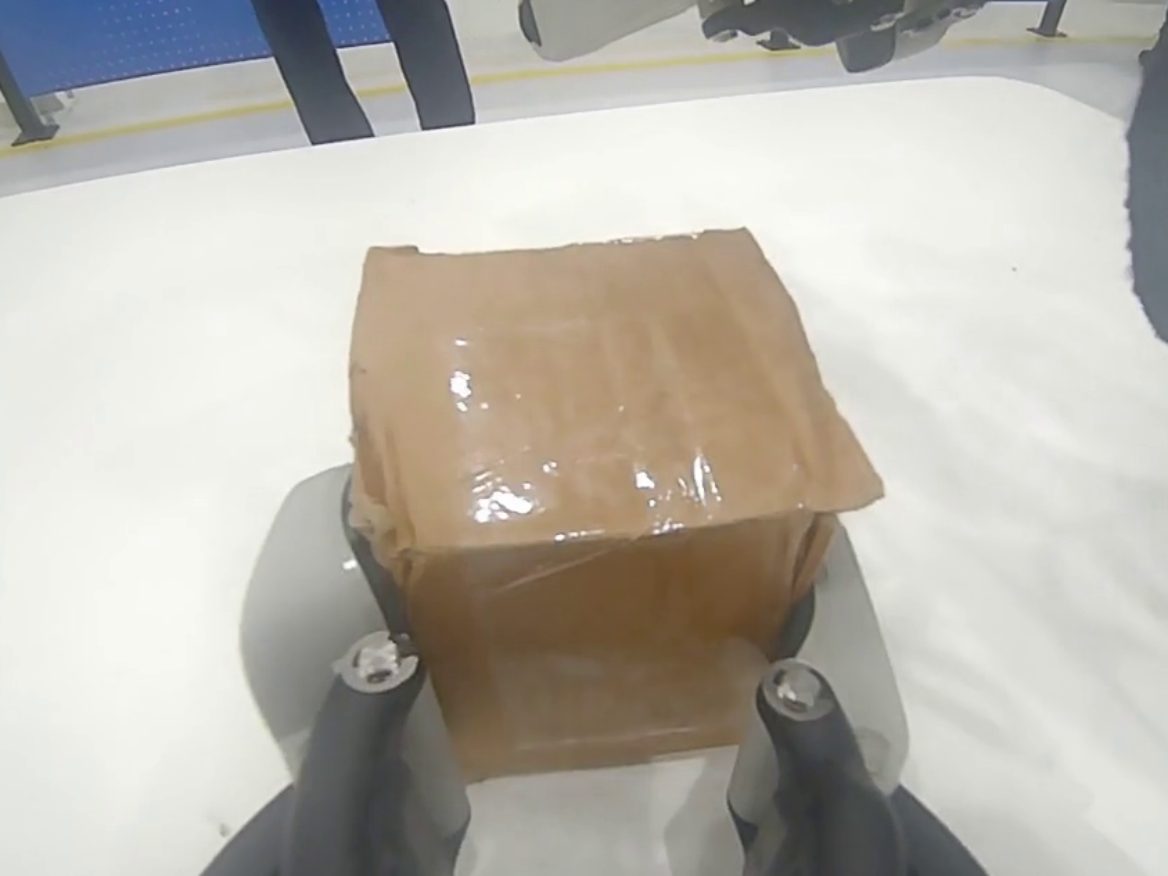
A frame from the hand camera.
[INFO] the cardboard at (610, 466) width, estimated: 7.6 cm
